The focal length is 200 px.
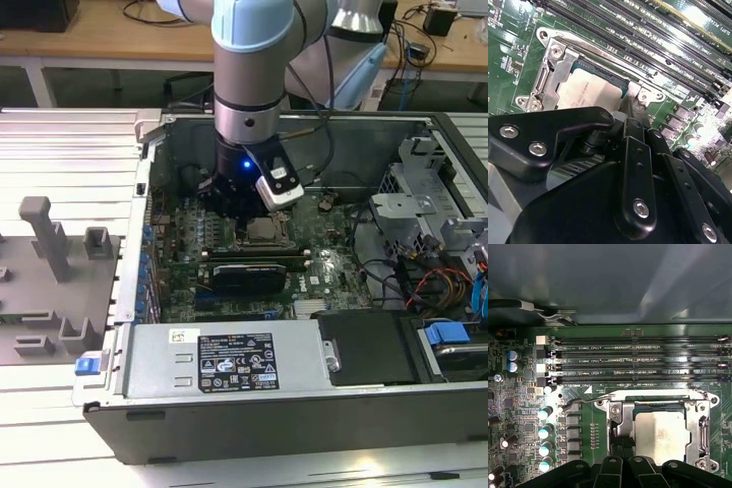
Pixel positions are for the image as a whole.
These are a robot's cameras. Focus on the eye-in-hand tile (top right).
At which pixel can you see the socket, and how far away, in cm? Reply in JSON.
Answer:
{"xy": [551, 68], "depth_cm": 14.7}

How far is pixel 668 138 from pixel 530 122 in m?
0.13

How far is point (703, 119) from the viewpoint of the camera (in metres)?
0.17

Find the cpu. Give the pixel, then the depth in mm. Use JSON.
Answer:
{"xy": [587, 91], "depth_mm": 149}

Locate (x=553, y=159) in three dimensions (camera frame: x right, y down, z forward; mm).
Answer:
(-20, 13, 71)

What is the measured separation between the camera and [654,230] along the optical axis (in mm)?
66

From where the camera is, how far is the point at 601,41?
13.8 cm

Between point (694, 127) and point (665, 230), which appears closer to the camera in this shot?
point (665, 230)

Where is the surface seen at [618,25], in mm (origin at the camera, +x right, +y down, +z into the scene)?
(5, -64, 132)

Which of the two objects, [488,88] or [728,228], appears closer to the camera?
[728,228]

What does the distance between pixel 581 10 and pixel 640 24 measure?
0.04 m

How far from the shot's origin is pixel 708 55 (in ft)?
0.46

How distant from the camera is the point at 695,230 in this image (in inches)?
2.48

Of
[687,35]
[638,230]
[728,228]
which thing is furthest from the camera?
[687,35]

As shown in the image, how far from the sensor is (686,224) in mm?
67

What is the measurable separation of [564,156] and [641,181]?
43 millimetres

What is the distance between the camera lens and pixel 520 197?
0.06 m

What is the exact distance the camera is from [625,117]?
5.17 inches
